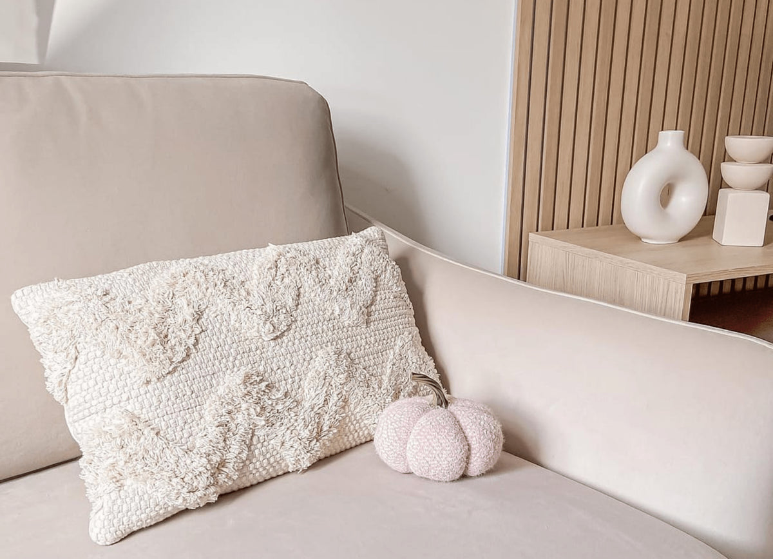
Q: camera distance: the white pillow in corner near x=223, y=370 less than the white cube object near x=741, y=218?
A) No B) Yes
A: B)
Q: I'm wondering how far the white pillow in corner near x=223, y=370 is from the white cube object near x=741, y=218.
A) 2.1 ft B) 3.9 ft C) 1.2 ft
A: B)
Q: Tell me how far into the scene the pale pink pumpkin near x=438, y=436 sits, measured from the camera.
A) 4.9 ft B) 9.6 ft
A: A)
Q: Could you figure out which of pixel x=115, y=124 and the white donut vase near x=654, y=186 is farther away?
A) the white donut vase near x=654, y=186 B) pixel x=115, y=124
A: A)
